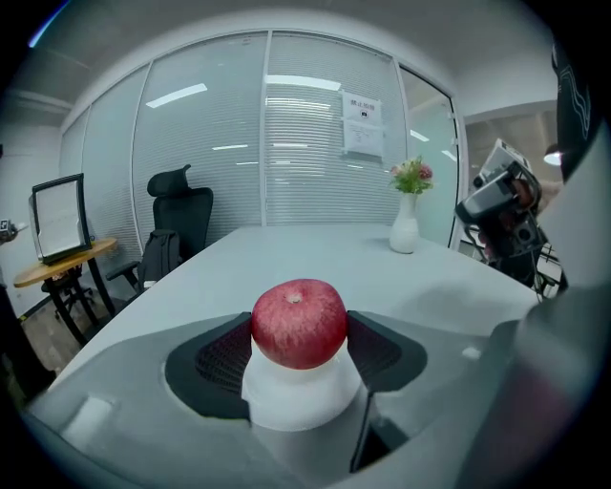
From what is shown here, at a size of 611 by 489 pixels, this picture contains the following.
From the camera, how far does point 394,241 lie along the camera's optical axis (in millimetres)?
451

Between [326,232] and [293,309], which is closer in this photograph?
[293,309]

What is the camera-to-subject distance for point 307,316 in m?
0.08

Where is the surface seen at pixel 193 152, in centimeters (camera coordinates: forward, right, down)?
(73.4, -74.9, -61.0)

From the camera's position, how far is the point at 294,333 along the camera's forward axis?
0.07 m

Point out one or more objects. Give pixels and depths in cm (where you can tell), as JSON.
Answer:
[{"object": "apple", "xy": [299, 322], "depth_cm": 7.4}, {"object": "white plate", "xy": [303, 393]}]

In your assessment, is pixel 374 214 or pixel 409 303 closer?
pixel 409 303

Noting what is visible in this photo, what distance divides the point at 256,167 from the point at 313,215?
0.49m

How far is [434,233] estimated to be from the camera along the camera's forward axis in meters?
1.06

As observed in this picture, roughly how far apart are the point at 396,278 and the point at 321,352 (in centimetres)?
30.5

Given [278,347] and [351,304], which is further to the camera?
[351,304]

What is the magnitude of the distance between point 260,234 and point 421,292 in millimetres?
670

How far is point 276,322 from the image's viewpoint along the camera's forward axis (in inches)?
2.98

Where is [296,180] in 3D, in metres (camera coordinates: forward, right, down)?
(0.890, -0.052, -0.400)

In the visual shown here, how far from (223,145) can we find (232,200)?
0.37 metres

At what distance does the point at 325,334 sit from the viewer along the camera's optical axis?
7.3 centimetres

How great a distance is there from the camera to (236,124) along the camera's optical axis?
0.73m

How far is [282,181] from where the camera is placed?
0.88m
